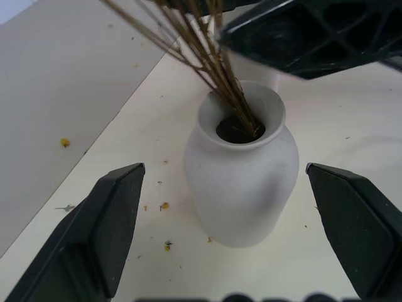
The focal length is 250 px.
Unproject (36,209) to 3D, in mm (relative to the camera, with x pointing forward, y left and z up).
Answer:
(259, 175, -60)

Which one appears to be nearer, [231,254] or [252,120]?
[252,120]

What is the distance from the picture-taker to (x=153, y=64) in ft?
1.189

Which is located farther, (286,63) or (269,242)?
(269,242)

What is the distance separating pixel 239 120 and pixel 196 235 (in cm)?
13.3

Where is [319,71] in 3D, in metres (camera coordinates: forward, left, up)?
(0.085, -0.041, 0.028)

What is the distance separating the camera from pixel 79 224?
6.3 cm

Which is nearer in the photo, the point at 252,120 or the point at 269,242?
the point at 252,120

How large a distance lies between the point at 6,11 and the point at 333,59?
649 mm

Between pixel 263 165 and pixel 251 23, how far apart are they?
0.072 metres

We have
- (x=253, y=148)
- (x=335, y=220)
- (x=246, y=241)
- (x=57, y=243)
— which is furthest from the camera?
(x=246, y=241)

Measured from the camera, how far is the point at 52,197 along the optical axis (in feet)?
0.869

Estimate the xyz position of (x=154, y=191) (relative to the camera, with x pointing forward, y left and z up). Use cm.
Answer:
(25.2, 4.8, -4.0)

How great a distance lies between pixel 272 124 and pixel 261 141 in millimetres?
14

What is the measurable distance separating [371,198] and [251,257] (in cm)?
16.0

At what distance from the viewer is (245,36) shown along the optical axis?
0.231ft

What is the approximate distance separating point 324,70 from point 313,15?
0.022 meters

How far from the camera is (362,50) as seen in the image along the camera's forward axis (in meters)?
0.075

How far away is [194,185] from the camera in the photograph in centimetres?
14.2

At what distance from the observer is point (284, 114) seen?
0.381 feet

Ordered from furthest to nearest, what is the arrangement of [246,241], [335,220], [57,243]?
[246,241] → [335,220] → [57,243]

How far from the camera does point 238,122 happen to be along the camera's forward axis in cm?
13.3

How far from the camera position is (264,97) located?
0.418ft
